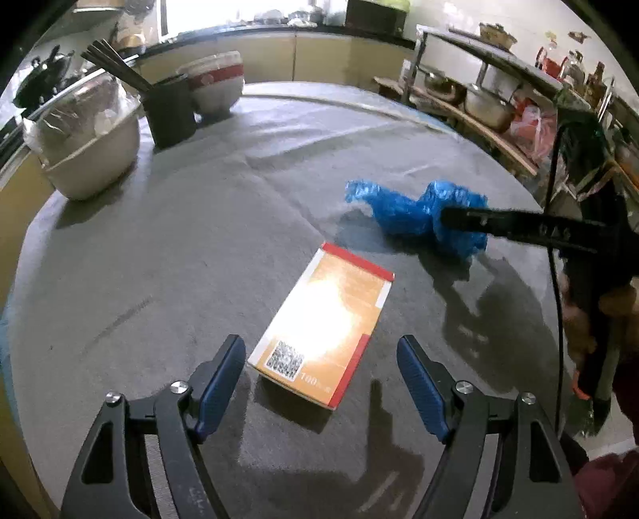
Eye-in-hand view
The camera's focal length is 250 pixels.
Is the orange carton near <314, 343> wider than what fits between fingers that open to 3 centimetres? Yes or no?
yes

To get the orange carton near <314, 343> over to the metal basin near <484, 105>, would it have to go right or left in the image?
right

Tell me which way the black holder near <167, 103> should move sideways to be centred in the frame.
right

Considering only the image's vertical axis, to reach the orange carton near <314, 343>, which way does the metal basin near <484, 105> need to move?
down

